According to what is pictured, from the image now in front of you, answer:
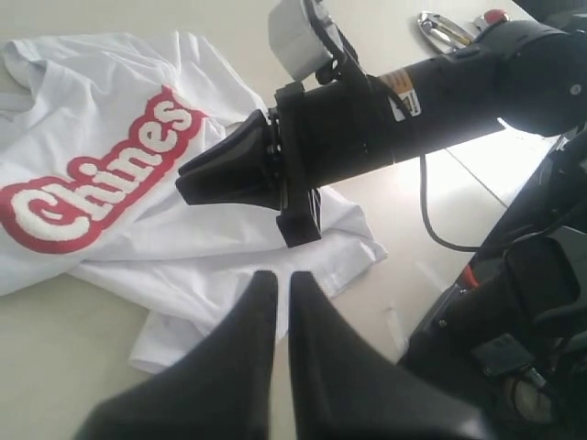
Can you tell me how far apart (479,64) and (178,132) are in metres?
0.398

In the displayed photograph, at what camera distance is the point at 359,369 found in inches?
2.98

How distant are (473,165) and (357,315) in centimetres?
52.8

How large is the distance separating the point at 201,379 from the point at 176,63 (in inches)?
26.93

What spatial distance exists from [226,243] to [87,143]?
0.635ft

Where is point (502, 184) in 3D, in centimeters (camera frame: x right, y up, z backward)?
(44.2, 3.2, -95.7)

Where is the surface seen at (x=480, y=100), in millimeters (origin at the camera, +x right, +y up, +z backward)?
(119, 63, -288)

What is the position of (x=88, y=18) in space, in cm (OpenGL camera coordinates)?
(-29.7, 26.4, -66.6)

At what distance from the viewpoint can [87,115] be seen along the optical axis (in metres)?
0.537

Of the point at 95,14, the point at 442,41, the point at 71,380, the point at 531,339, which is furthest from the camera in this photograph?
the point at 442,41

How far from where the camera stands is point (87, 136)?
523 millimetres

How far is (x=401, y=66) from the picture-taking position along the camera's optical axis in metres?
1.067

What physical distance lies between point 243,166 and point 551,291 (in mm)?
398

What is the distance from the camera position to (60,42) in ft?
1.965

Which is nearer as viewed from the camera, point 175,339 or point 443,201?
point 175,339

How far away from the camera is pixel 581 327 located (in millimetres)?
490

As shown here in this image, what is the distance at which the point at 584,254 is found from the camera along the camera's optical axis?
19.36 inches

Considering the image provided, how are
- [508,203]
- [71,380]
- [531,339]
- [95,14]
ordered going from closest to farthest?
[71,380] → [531,339] → [95,14] → [508,203]

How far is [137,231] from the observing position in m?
0.478

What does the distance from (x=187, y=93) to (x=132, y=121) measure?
0.132 m

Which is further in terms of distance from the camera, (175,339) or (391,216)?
(391,216)

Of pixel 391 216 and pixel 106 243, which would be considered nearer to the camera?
pixel 106 243

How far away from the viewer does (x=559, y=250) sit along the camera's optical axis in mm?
508
